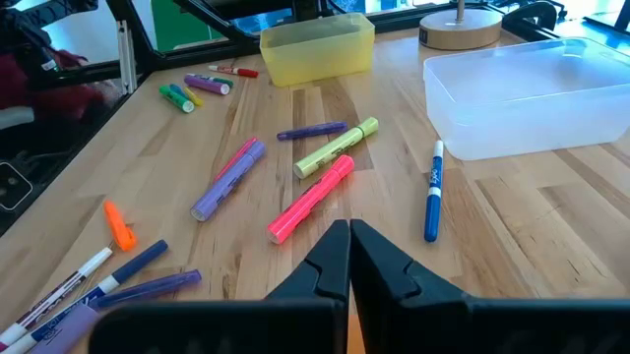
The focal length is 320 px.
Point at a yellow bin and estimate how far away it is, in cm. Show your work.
Pixel: (320, 48)
Opposite edges: (264, 59), (373, 38)
Size in pixels = sqrt((373 - 264)^2 + (59 - 38)^2) = 111 px
Actual size: about 18.0 cm
Depth = focal length * actual size / size in pixels = 320 * 18.0 / 111 = 51.9 cm
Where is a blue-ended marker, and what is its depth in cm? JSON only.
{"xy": [434, 198], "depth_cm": 27.6}
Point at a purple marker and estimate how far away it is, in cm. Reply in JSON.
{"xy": [207, 205], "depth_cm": 30.8}
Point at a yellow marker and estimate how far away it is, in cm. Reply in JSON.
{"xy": [189, 92], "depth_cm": 55.5}
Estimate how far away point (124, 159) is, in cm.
42.4
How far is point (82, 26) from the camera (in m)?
0.783
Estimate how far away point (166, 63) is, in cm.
69.6
